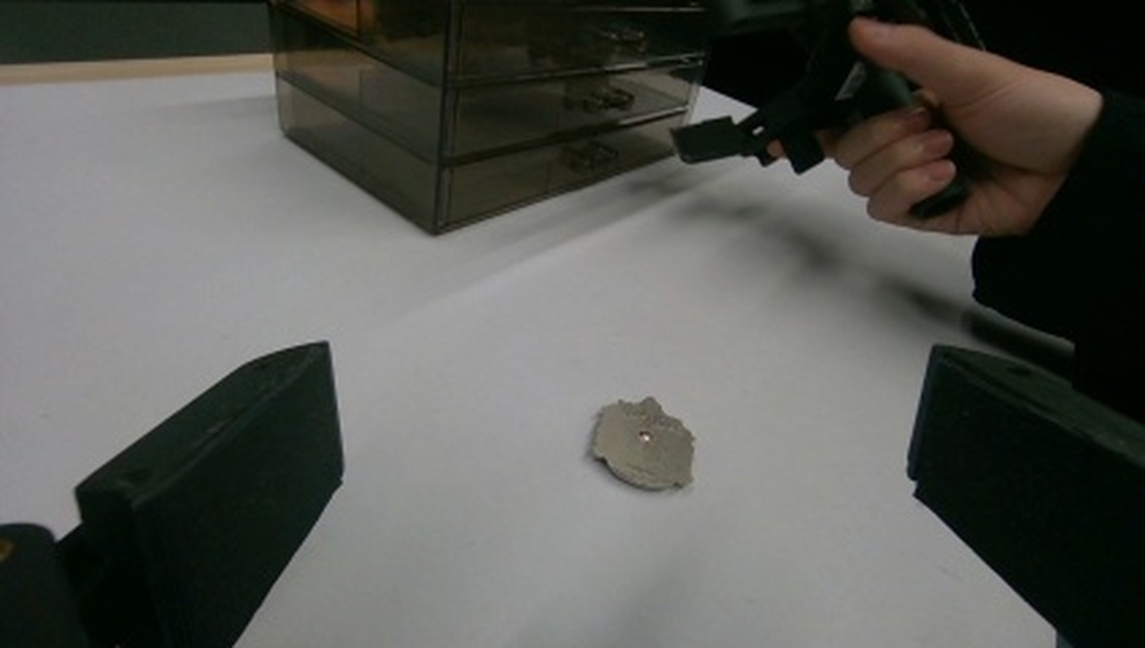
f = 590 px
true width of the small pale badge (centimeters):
3.4
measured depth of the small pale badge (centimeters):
20.0
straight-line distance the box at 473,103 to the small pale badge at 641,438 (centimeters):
15.9
